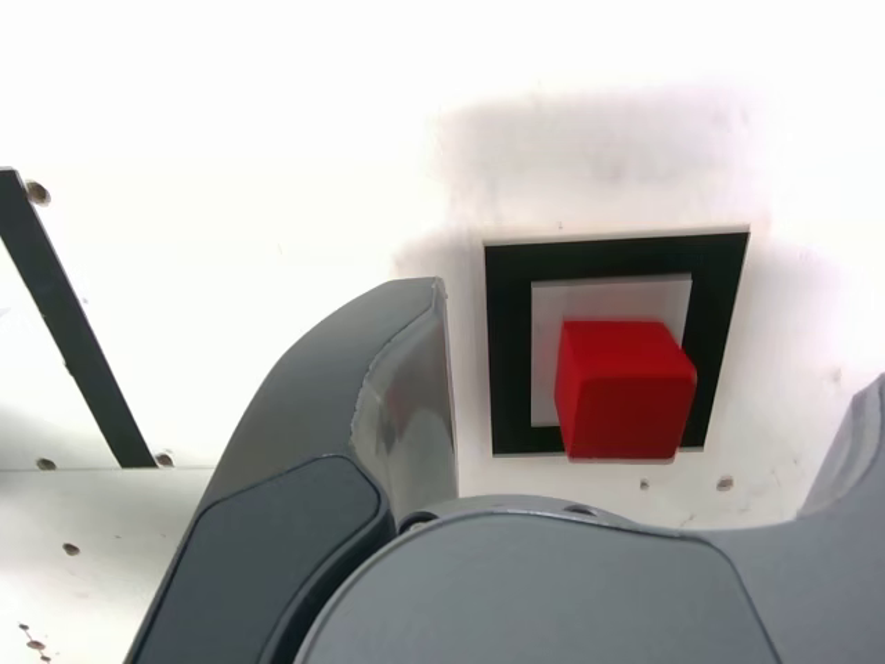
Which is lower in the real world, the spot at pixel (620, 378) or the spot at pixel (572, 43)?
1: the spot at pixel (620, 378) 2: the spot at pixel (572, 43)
2
